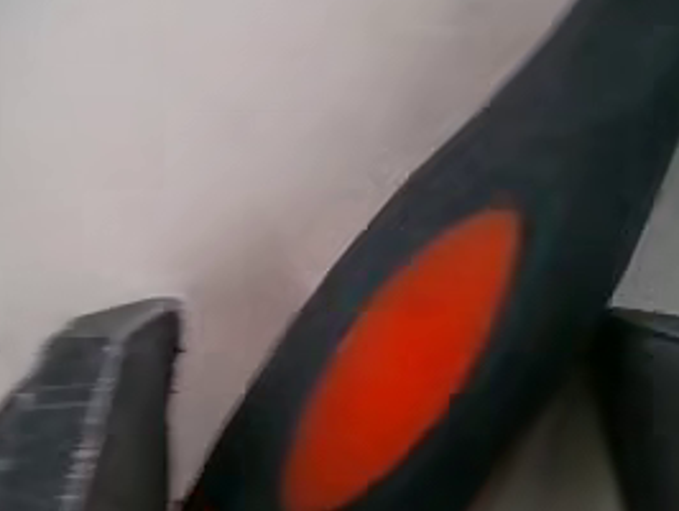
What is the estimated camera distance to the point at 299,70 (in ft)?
0.393

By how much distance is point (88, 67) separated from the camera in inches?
4.86

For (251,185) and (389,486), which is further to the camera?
(251,185)

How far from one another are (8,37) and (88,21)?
10 mm

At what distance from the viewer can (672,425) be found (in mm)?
85

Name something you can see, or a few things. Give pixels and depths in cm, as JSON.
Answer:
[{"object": "screwdriver", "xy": [496, 315], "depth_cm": 9.0}]

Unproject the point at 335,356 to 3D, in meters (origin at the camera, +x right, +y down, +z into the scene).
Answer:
(0.000, 0.009, 0.091)

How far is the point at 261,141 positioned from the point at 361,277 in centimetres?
3.1

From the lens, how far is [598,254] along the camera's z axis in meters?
0.093

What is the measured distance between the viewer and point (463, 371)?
3.49 inches

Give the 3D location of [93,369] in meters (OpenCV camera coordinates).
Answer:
(-0.020, 0.009, 0.082)

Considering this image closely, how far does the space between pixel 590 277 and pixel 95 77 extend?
0.213 feet

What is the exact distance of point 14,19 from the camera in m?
0.127

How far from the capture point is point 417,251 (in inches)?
3.66

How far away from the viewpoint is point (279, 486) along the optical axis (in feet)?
0.291

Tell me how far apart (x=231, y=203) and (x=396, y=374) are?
0.036 m
